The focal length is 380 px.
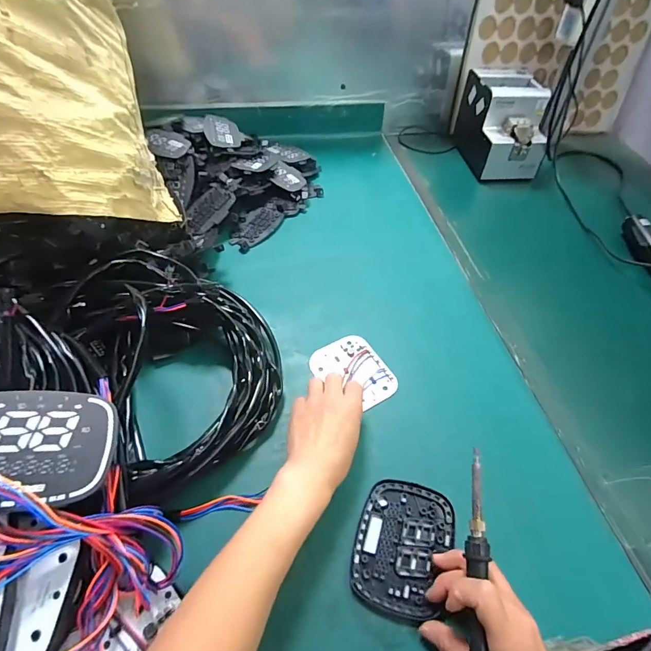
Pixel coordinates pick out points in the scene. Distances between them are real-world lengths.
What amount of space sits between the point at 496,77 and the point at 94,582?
984 mm

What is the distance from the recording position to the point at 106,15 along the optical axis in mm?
537

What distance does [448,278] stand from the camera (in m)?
0.575

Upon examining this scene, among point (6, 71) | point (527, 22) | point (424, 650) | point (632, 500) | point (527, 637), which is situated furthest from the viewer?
point (527, 22)

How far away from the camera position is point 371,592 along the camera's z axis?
1.062 ft

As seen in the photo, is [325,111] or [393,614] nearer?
[393,614]

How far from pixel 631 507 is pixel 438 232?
0.477 meters

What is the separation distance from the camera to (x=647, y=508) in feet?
1.193

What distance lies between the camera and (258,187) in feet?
2.283

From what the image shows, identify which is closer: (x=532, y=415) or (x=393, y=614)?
(x=393, y=614)

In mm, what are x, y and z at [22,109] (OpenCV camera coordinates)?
(-293, -210, 418)

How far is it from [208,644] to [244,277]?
1.476 ft

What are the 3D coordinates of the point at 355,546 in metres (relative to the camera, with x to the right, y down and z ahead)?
(0.029, 0.206, 0.346)

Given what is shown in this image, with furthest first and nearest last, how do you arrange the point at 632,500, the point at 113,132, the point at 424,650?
1. the point at 113,132
2. the point at 632,500
3. the point at 424,650

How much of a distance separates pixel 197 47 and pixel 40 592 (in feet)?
6.251

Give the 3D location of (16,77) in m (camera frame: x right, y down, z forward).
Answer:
(-0.297, -0.240, 0.417)

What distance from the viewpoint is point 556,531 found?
435mm

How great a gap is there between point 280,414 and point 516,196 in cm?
66.8

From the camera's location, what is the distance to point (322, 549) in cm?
34.6

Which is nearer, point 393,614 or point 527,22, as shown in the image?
point 393,614

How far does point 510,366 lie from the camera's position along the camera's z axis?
0.479m

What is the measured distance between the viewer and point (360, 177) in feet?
2.654

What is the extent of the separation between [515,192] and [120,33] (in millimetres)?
714
